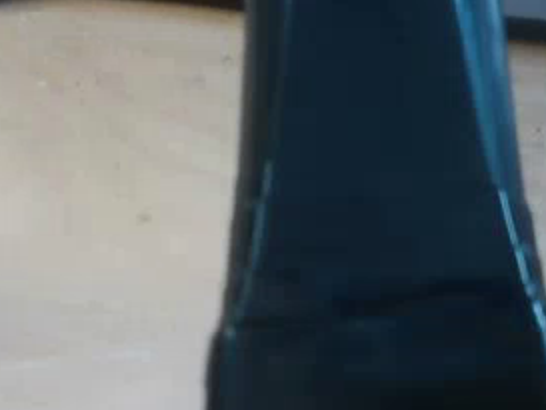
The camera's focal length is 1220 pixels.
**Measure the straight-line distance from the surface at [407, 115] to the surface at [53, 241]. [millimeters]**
172 mm

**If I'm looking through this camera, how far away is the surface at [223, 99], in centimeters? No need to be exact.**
27 cm

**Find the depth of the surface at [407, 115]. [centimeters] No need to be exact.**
10 cm

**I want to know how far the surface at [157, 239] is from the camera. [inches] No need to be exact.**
10 in

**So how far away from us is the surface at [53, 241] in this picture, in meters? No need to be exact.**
0.26 m

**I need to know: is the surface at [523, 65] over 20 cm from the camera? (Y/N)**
Y

